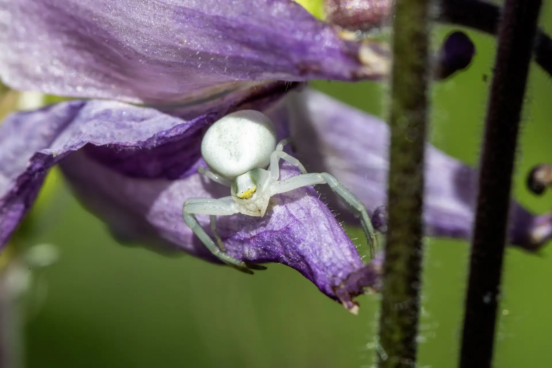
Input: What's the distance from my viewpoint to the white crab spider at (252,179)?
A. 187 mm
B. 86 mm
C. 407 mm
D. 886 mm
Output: B
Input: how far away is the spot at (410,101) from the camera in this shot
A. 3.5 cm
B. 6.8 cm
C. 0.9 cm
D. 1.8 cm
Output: B
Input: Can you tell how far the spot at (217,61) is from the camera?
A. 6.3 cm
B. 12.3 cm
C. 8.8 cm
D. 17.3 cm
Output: C
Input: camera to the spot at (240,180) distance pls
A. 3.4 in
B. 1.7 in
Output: A
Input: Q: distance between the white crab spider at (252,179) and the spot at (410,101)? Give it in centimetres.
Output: 2.1 cm.
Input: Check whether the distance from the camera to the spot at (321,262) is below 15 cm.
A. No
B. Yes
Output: B
